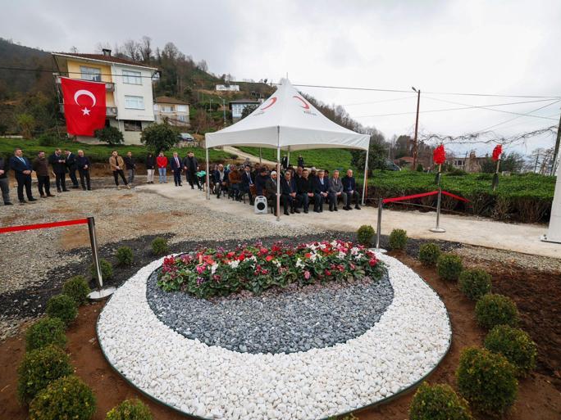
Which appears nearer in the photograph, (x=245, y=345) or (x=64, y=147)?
(x=245, y=345)

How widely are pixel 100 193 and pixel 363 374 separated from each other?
11.9m

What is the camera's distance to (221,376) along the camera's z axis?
7.46 feet

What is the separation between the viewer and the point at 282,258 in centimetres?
386

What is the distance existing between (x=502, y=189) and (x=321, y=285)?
24.2 feet

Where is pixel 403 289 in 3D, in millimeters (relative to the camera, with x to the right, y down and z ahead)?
(1554, 1008, 3661)

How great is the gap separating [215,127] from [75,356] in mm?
41039

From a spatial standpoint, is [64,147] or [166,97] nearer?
[64,147]

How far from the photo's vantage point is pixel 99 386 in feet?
7.48

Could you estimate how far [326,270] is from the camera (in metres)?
3.72

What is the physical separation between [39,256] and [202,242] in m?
2.79

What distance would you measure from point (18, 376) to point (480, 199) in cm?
958

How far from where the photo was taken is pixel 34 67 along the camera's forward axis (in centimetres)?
3634

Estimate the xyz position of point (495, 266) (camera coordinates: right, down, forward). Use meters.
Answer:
(3.30, 0.87, 4.45)

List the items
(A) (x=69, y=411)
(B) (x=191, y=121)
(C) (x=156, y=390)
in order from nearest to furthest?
(A) (x=69, y=411) → (C) (x=156, y=390) → (B) (x=191, y=121)

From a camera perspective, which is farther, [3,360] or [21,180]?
[21,180]

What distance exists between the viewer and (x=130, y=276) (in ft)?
14.0

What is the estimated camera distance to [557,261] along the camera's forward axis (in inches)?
182

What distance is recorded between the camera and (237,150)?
101 feet

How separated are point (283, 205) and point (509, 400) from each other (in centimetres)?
722

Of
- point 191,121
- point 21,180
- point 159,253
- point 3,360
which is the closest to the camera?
point 3,360

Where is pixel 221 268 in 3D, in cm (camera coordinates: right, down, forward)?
(-75, 74, 359)

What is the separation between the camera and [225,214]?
8314 millimetres
